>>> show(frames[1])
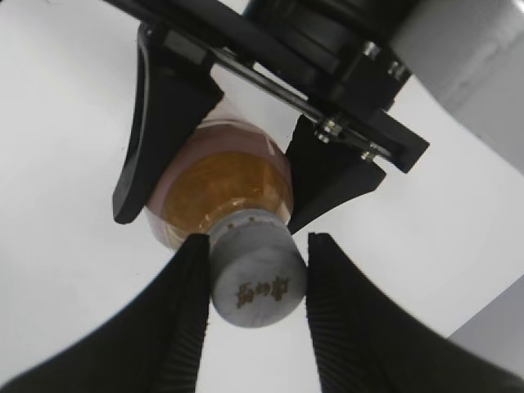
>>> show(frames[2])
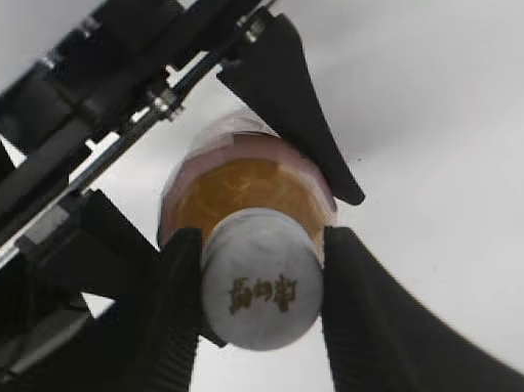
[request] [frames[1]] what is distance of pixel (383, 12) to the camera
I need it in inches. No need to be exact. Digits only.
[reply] 5
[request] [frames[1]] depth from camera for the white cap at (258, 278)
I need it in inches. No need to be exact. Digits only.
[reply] 5
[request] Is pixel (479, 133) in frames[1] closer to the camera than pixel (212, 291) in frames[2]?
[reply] yep
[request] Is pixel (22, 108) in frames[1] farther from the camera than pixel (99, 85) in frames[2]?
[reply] yep
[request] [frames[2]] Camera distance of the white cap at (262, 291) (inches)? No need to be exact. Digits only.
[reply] 5
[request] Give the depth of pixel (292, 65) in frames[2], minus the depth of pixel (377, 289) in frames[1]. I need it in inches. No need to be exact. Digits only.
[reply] 3
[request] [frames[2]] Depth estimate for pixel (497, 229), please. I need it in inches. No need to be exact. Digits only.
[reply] 14
